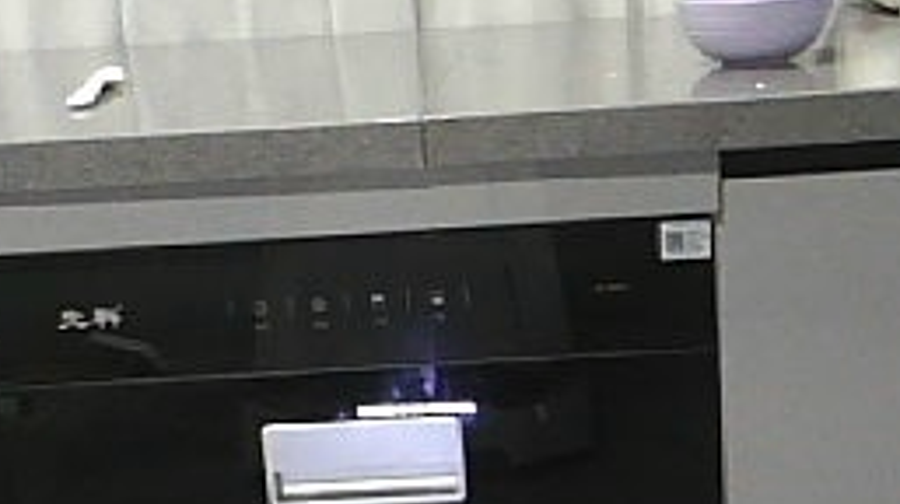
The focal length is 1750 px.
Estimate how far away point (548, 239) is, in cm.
137.7
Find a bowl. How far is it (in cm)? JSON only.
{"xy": [737, 22], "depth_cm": 143.0}
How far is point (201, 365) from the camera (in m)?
1.416
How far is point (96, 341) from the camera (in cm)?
140.8
